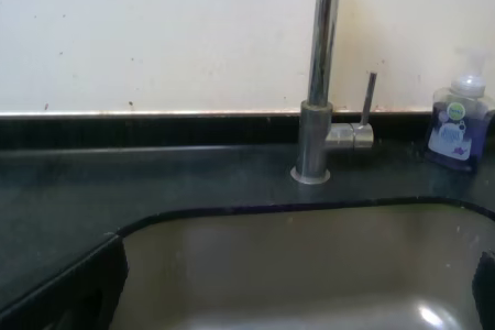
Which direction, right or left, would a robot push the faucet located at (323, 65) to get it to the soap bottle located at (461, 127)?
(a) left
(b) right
b
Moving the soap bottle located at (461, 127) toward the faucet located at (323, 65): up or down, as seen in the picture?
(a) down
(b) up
b
